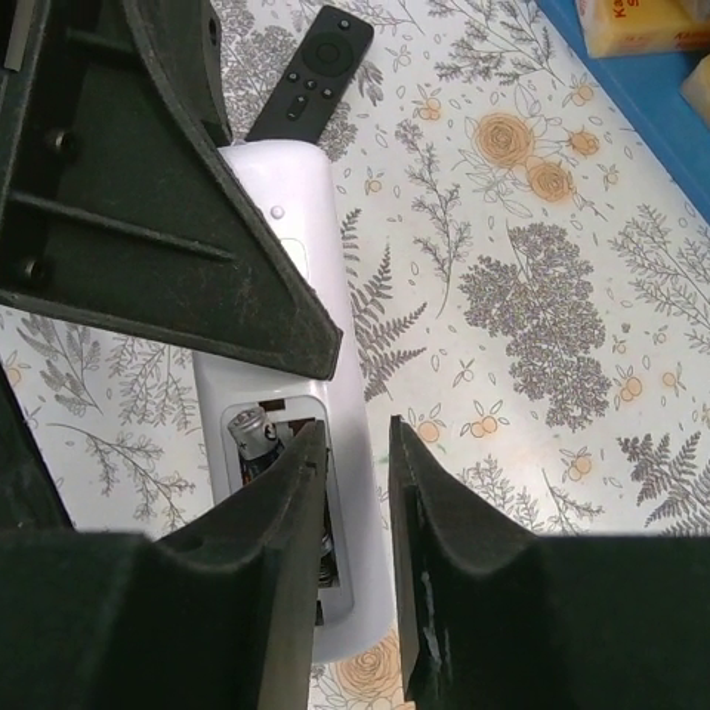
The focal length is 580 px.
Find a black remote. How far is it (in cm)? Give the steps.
Position in the image: (312, 85)
Opposite edges: (287, 70), (338, 99)
Apparent span = sqrt((338 - 287)^2 + (99 - 70)^2) = 59 px
Actual span ≈ 3.7 cm
Distance from the camera = focal length * actual span / apparent span = 580 * 3.7 / 59 = 36.4 cm
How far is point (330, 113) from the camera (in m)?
0.358
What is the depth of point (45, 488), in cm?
31.4
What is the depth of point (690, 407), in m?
0.356
